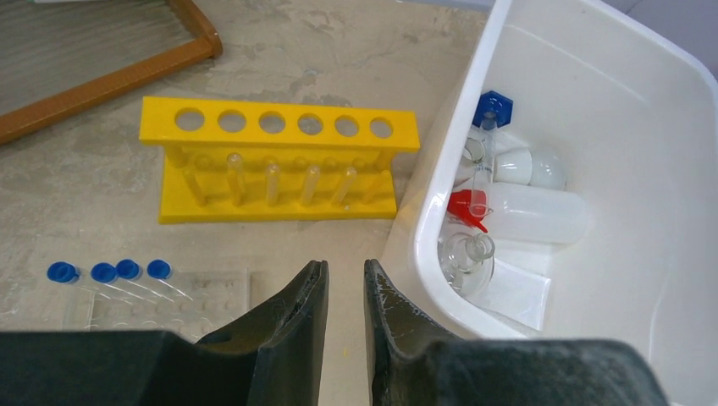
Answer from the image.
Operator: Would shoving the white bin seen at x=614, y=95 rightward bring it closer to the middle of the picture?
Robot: no
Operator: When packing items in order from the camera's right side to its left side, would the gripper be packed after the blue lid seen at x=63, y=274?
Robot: no
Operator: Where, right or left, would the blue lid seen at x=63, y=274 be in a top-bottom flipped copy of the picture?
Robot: left
